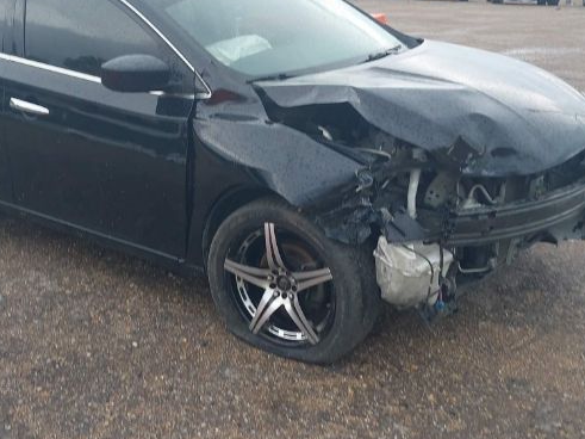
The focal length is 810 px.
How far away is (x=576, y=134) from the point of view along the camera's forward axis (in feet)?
12.0

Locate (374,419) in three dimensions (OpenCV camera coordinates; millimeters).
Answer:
(318, 780, 3222)

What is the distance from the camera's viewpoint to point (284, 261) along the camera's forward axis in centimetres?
351

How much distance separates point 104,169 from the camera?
3.89 metres

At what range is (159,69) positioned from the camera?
350 centimetres

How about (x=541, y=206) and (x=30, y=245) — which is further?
(x=30, y=245)

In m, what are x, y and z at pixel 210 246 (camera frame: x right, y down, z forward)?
(-0.38, 0.12, 3.69)

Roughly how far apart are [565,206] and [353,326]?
1105 millimetres

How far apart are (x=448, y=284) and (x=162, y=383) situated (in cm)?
127

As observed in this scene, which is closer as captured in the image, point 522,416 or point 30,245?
point 522,416

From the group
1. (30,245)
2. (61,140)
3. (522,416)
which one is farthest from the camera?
(30,245)

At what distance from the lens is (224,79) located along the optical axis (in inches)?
140

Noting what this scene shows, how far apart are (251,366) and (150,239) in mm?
818

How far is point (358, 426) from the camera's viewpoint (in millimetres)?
3172

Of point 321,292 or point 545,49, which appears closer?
point 321,292

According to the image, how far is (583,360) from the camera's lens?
3677mm

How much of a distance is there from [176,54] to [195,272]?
3.36 ft

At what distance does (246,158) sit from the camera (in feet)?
11.1

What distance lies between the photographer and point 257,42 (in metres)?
3.91

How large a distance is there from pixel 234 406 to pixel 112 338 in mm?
796

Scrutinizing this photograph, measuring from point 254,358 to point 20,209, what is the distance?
1.67 metres

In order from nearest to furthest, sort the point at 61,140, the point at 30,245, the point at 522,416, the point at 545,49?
the point at 522,416
the point at 61,140
the point at 30,245
the point at 545,49

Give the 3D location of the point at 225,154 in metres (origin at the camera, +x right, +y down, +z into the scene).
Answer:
(-0.29, -0.28, 3.46)
